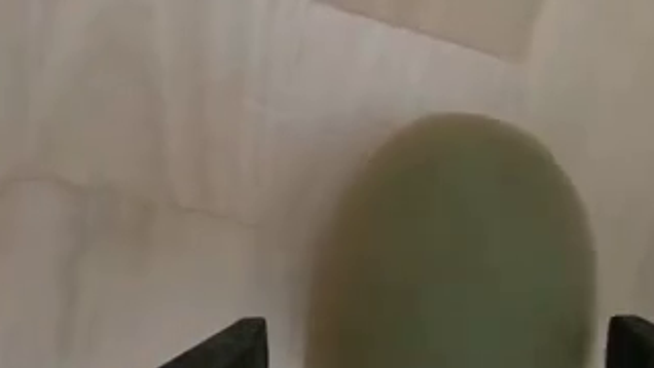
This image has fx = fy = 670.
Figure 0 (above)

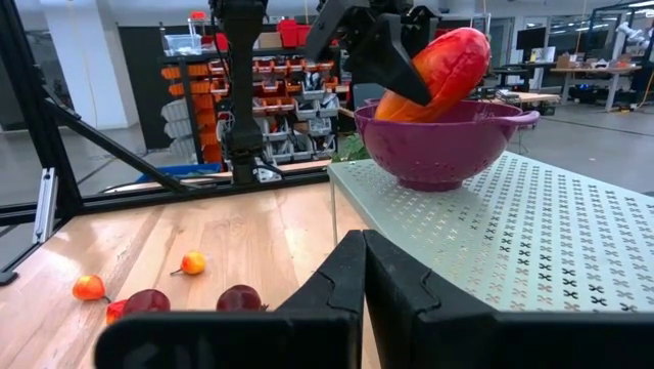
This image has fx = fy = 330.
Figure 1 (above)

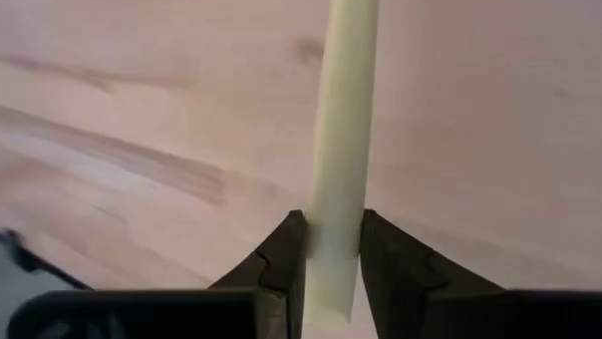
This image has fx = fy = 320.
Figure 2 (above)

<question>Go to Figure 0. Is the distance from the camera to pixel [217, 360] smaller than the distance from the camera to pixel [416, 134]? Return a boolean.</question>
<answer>true</answer>
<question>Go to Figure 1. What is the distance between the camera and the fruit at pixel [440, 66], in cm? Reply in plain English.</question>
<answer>It's about 27.4 cm away.</answer>
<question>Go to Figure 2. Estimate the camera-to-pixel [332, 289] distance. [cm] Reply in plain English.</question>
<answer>Estimated at 10.4 cm.</answer>
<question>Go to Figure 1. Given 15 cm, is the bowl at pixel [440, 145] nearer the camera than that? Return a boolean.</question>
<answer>false</answer>
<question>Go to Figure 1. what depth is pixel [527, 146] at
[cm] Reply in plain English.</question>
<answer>It's roughly 369.5 cm from the lens.</answer>
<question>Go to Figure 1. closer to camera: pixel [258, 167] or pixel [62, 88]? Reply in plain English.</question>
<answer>Pixel [258, 167], by the look of it.</answer>
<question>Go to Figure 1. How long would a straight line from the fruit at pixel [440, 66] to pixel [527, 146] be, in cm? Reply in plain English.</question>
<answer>Straight line: 404.6 cm.</answer>
